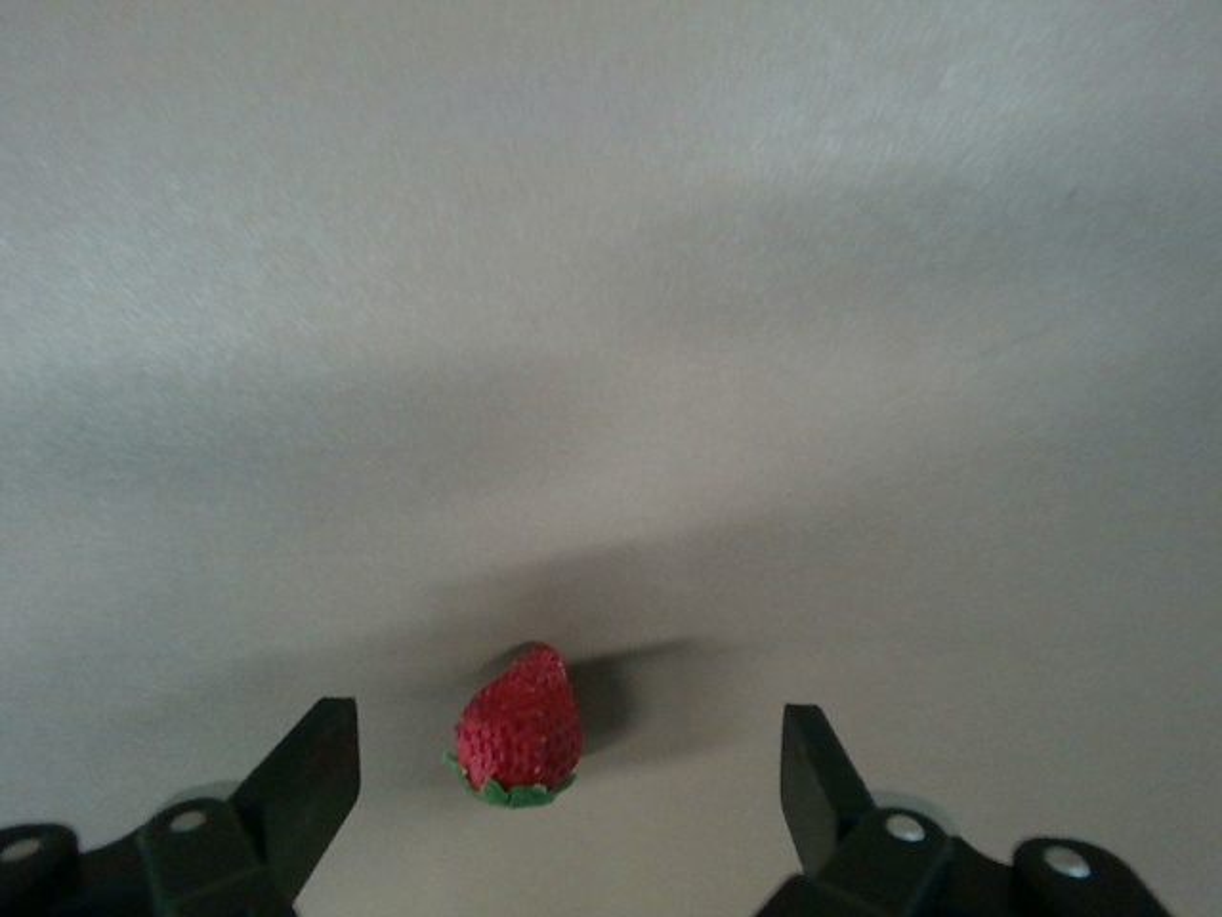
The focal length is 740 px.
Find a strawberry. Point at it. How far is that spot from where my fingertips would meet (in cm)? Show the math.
Where the fingertips would meet: pixel (570, 746), depth: about 16.4 cm
Strawberry: pixel (520, 730), depth: about 17.1 cm
Forward = object depth - fingertip depth = 17.1 - 16.4 = 0.7 cm
Right of the fingertips: about -1.2 cm
Down from the fingertips: about -0.1 cm
Total distance = sqrt(forward^2 + right^2 + down^2) = sqrt(0.7^2 + (-1.2)^2 + (-0.1)^2) = 1.4 cm
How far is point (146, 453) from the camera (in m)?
0.173
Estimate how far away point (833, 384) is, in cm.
17.4
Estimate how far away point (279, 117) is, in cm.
15.5
